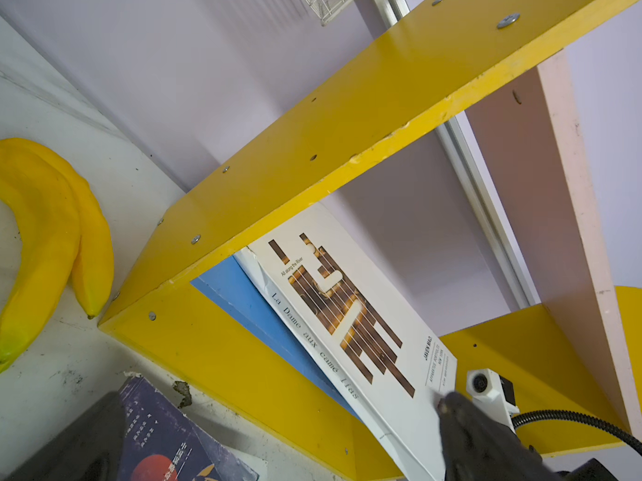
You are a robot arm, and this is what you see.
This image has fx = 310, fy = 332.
From the camera's view, relative to the navy book near column 181, row 476, the white book near column 380, row 354 is on the right.
The photo shows the yellow banana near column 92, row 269, relative to the white book near column 380, row 354, on the left.
Sliding the navy book near column 181, row 476 over to the yellow banana would move it in the image in this vertical direction: up.
Sliding the yellow banana over to the white book near column 380, row 354 would move it in the image in this vertical direction: down.
